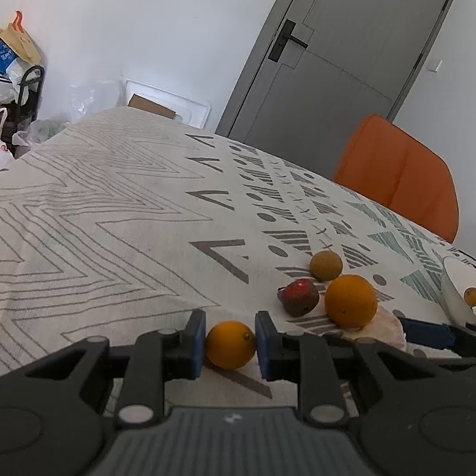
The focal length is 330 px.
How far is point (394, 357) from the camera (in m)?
0.08
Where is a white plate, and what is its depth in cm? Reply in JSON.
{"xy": [454, 294], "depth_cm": 28.7}
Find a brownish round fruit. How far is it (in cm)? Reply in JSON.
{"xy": [325, 264], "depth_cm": 25.3}
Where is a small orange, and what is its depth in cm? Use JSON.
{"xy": [230, 344], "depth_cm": 13.2}
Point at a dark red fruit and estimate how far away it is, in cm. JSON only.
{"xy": [298, 296], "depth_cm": 20.3}
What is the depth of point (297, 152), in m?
1.71
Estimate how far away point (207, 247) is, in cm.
22.6
